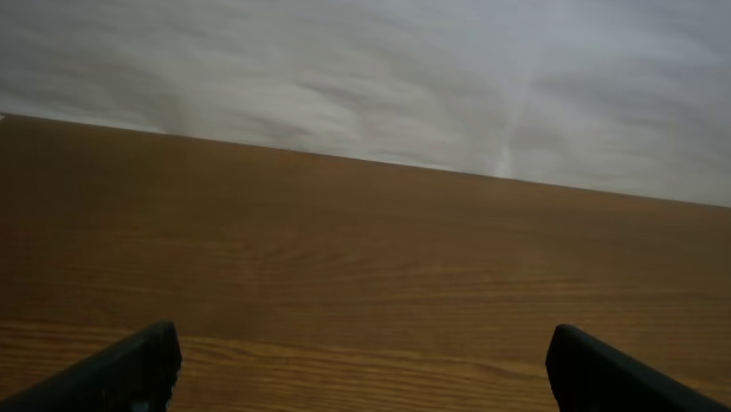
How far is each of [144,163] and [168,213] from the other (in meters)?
0.141

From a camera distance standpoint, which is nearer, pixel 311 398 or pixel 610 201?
pixel 311 398

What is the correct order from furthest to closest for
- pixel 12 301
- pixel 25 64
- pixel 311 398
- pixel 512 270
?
pixel 25 64 → pixel 512 270 → pixel 12 301 → pixel 311 398

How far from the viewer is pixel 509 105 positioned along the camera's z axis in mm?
610

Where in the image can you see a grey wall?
(367, 75)

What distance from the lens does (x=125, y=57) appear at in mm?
555

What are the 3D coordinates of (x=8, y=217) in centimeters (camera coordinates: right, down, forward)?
(-36.7, 1.2, 38.3)

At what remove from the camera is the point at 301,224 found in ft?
1.485

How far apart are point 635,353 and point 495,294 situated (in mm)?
130

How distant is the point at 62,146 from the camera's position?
0.532 m

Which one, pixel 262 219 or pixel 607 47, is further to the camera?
pixel 607 47

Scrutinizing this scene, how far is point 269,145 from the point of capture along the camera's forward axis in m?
0.635

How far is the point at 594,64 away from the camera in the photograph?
58.1cm

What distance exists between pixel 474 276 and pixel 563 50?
385mm

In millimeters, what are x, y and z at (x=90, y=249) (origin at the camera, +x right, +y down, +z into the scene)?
(-265, 42, 361)

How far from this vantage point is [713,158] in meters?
0.666

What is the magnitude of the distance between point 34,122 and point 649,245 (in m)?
0.936

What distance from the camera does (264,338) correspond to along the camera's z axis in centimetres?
30.5
